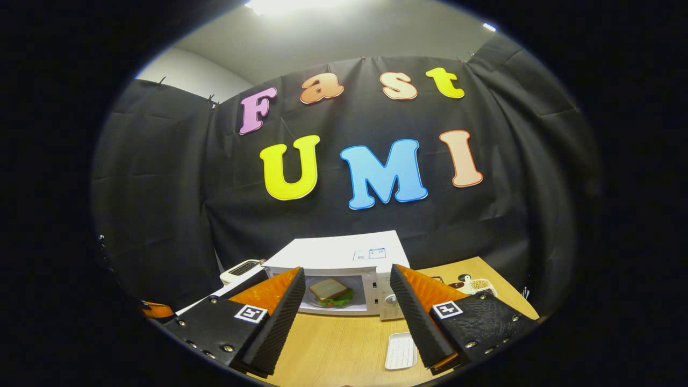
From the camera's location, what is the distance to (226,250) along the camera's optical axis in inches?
30.00

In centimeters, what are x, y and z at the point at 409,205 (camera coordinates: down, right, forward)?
(4.1, 27.1, 69.2)

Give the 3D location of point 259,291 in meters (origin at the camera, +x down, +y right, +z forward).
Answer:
(0.076, -0.061, 0.094)

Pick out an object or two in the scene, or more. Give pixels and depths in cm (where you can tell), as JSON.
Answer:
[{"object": "sandwich", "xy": [329, 290], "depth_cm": 47.0}, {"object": "tray", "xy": [400, 350]}, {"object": "microwave", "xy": [344, 252], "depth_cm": 48.4}]

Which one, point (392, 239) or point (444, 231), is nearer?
point (392, 239)

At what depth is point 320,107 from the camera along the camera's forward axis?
73.4 centimetres

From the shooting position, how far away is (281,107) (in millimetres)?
760

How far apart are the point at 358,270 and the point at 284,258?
0.238 metres

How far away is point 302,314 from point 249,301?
55.2 cm

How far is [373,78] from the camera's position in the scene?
0.698 metres

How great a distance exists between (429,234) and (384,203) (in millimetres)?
261

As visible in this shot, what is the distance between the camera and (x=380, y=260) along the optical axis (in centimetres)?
39.4

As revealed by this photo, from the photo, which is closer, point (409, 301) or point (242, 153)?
point (409, 301)

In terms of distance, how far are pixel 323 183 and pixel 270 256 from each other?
502 millimetres

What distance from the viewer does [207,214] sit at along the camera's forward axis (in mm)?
732

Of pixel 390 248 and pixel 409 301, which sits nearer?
pixel 409 301

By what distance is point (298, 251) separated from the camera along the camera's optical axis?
529 mm

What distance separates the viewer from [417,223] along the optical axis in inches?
26.99
